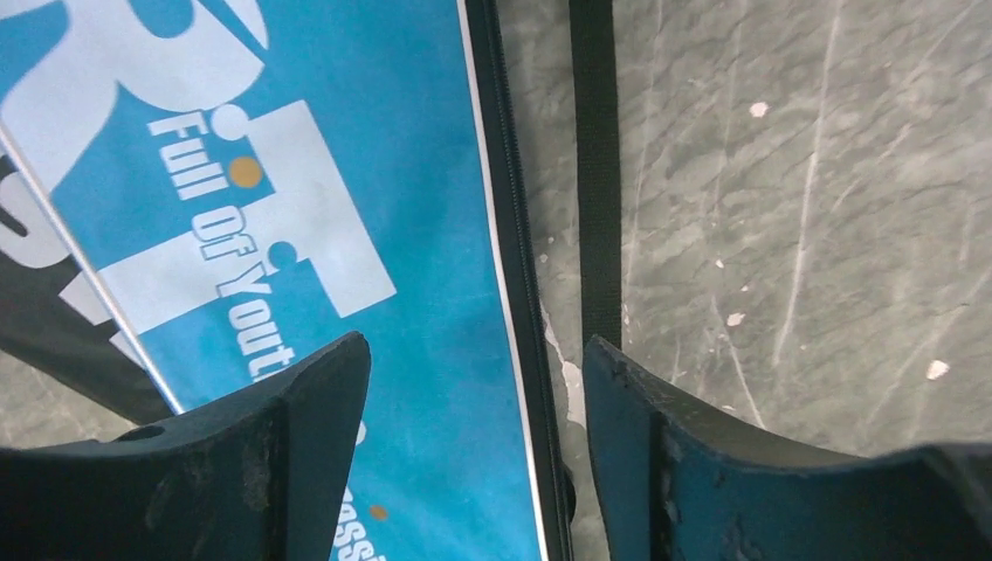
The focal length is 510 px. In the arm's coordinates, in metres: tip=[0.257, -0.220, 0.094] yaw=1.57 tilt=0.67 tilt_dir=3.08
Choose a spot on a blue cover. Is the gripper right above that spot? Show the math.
Blue cover: at (246, 146)
Going straight down, the gripper lands at: (473, 295)
Error right in the image: about -0.086 m
Error up in the image: about 0.058 m
Image right, in the arm's axes = (cos(yaw), sin(yaw)) = (cos(1.57), sin(1.57)) = (0.001, 1.000)
Image up, in the arm's axes = (-sin(yaw), cos(yaw)) = (-1.000, 0.001)
Move = error right * image right + error up * image up = -0.086 * (0.001, 1.000) + 0.058 * (-1.000, 0.001) = (-0.058, -0.086) m
Target = tip + move = (0.257, -0.220) + (-0.058, -0.086) = (0.199, -0.306) m
Distance to move = sqrt((-0.058)^2 + (-0.086)^2) = 0.104 m
Lined up (within 0.02 m)? 0.104 >= 0.02, so no
